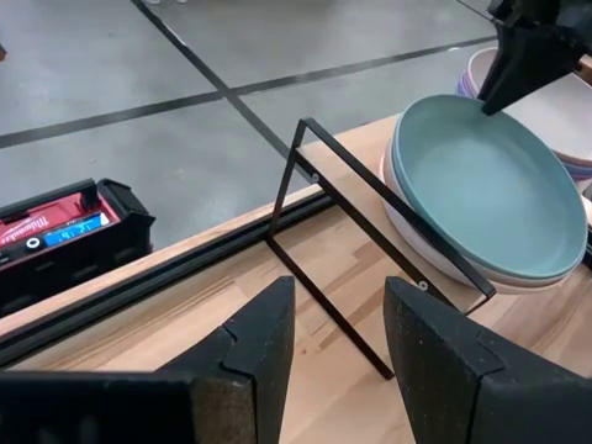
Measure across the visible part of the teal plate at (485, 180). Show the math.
Actual size ≈ 18.3 cm
Opposite edges: (409, 106), (571, 269)
Size in the image = √((571 - 409)² + (269 - 106)²) = 230 px
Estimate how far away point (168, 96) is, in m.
2.056
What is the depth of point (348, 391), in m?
0.382
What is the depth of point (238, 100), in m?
2.201
